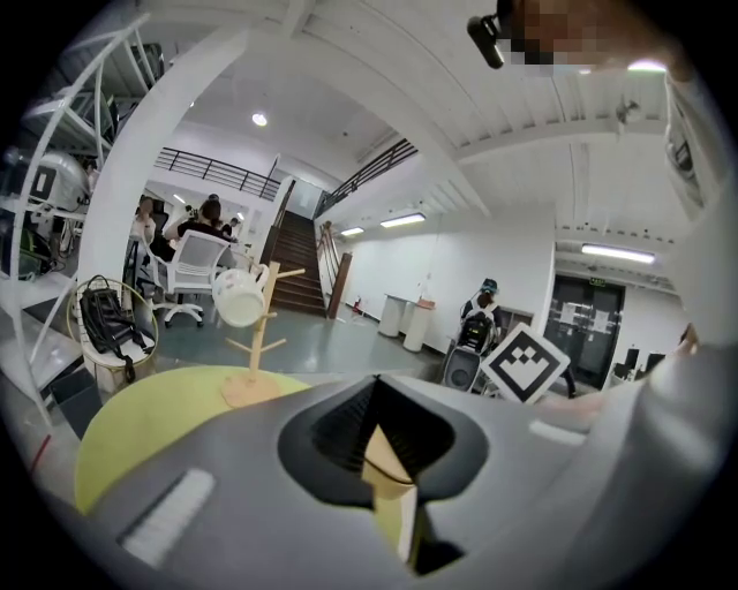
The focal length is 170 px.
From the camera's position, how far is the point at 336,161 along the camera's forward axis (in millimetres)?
5721

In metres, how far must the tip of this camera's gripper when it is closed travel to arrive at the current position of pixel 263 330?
0.360

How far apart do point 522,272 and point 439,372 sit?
5.902 feet

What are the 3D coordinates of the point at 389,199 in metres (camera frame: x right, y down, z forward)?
(0.328, -1.692, 2.912)

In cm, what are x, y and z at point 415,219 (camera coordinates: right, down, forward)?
(80.7, -133.7, 295.3)

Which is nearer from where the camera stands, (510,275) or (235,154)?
(510,275)

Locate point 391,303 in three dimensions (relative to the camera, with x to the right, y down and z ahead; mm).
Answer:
(373, 191, 3137)

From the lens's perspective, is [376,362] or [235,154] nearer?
[376,362]

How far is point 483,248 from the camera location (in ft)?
7.779

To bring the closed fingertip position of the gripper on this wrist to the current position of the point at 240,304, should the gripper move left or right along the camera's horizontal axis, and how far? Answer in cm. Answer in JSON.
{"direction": "left", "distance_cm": 25.4}

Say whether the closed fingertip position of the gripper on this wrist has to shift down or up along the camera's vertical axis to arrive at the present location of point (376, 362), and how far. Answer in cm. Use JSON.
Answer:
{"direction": "down", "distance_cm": 73.2}

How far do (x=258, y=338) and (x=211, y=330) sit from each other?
157.3 cm

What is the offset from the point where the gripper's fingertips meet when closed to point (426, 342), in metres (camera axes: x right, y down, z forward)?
(0.947, 0.811, 2.768)

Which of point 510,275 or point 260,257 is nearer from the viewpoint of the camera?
point 510,275

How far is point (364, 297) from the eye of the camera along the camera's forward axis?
4.586m

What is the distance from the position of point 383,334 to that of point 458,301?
1.440m

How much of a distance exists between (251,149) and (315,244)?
4.624 meters

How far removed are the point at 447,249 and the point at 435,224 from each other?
0.700 metres

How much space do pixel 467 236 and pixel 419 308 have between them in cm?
148.0

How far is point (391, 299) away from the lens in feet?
10.324

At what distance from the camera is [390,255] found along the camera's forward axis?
414.2 cm

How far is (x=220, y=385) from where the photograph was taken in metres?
0.327

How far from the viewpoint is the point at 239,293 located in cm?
27.5

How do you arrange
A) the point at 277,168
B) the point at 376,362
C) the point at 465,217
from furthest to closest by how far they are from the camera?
the point at 277,168
the point at 465,217
the point at 376,362

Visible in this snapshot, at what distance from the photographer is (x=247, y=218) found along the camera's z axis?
493.0 centimetres

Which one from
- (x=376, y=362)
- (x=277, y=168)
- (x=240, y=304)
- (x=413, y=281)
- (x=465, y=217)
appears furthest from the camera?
(x=277, y=168)

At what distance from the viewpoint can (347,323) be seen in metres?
3.237
